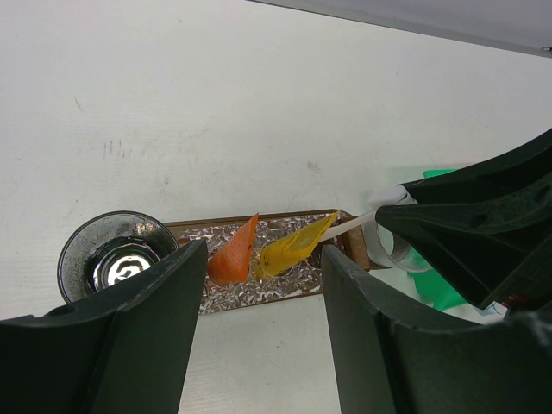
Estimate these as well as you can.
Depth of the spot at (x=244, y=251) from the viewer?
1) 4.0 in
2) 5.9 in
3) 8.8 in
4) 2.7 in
3)

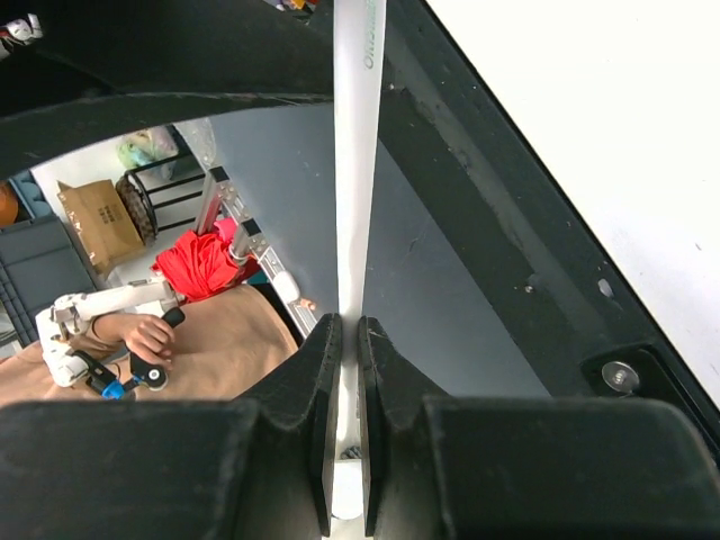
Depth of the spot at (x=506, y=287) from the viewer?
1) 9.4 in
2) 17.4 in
2)

